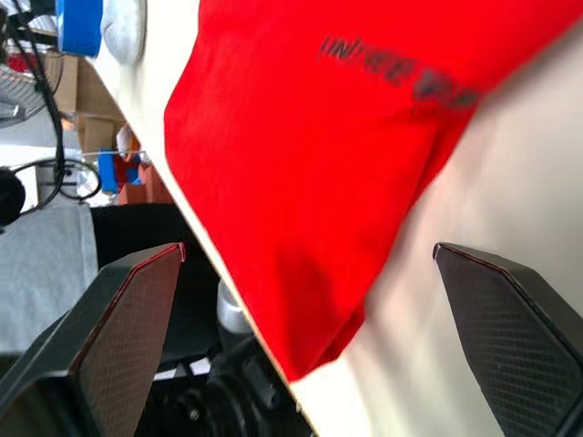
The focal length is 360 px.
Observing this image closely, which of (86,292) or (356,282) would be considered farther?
(356,282)

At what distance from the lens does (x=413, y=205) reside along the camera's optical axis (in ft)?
0.340

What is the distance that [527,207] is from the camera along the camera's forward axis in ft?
0.264

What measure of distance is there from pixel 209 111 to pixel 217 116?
0.012 meters

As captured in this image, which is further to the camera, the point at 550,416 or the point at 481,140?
the point at 481,140

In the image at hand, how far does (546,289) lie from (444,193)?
0.122 feet

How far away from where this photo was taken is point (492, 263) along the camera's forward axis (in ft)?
0.248

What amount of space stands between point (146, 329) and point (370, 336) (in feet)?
0.248

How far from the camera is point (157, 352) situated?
0.263 feet

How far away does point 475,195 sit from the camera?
9.0cm

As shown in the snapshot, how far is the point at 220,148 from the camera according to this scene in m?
0.199

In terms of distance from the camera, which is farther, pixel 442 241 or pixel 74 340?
pixel 442 241

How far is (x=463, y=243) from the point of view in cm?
9.4

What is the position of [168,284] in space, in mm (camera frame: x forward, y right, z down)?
(91, -31, 18)

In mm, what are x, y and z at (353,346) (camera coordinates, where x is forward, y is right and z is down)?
(127, 22, 47)

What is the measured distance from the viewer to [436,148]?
3.72 inches

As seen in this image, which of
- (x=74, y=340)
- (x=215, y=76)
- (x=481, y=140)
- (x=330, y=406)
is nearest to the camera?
(x=74, y=340)

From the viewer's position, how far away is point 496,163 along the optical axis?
3.38 inches

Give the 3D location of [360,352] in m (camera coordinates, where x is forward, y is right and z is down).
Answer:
(0.125, 0.024, 0.048)

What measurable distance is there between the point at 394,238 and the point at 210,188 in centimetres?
13.2

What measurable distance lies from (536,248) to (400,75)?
53 millimetres

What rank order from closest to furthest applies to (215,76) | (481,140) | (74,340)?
(74,340), (481,140), (215,76)
